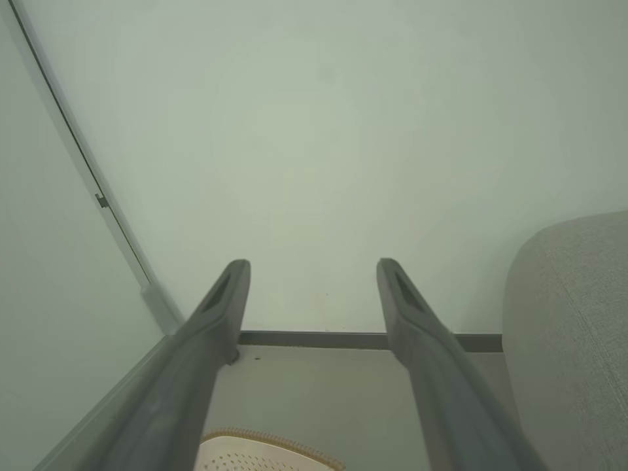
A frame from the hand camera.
In this image, is the spot at pixel (339, 426) over 60 inches away from the camera? Format: JSON
Answer: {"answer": false}
Is it the spot at pixel (248, 139) or the spot at pixel (107, 314) that's closer to the camera? Format: JSON
Answer: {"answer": "spot at pixel (248, 139)"}
How much farther from the viewer is the spot at pixel (60, 147) than the spot at pixel (390, 65)? Report lengths in inches. Format: JSON
Answer: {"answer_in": 9.4}
please estimate depth for the spot at pixel (104, 63)
Report lengths in inches. Format: JSON
Answer: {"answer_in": 25.9}
Give the 3D distance separating the spot at pixel (104, 63) and the spot at pixel (339, 426). Report lengths in inches. Format: JSON
Answer: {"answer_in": 33.4}
Work out how far the spot at pixel (367, 328) is from the camera's viewpoint. Report lengths in inches. Format: JSON
Answer: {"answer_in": 28.0}
